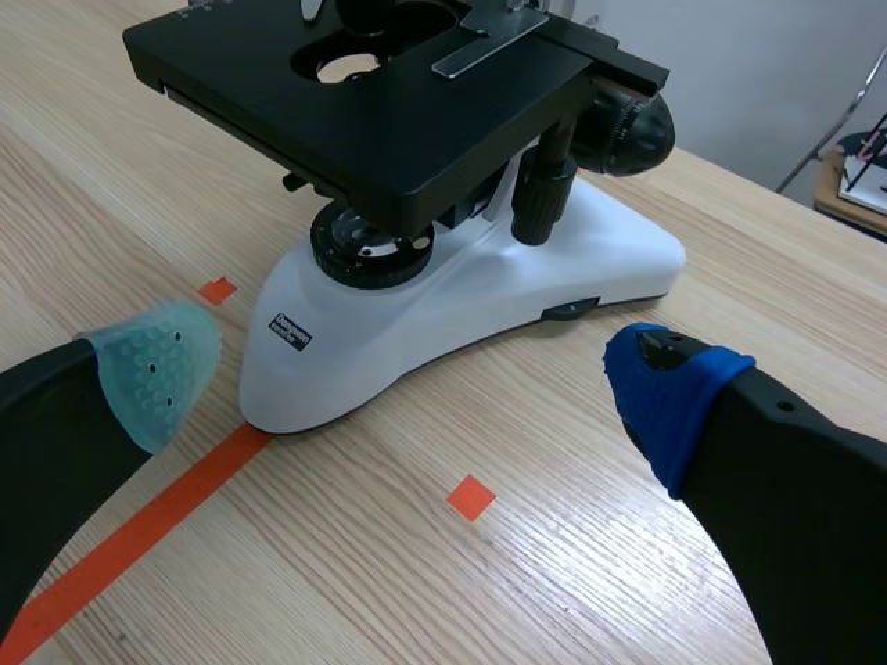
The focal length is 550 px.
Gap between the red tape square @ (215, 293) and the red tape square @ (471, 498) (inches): 7.7
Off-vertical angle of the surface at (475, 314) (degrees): 7
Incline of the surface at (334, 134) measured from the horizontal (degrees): 3
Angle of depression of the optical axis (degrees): 53
